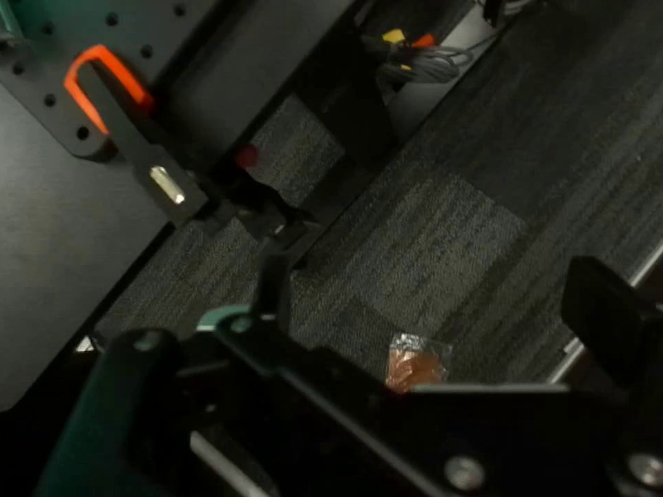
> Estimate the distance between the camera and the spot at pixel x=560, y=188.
about 964 mm
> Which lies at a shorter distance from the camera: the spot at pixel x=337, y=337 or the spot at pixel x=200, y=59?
the spot at pixel x=200, y=59
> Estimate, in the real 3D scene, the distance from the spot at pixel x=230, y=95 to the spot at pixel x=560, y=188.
about 842 mm
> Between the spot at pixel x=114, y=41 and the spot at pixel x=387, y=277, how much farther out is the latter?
about 754 mm
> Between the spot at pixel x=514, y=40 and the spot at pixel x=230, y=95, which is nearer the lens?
the spot at pixel x=230, y=95
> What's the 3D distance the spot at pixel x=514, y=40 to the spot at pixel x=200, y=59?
about 886 mm
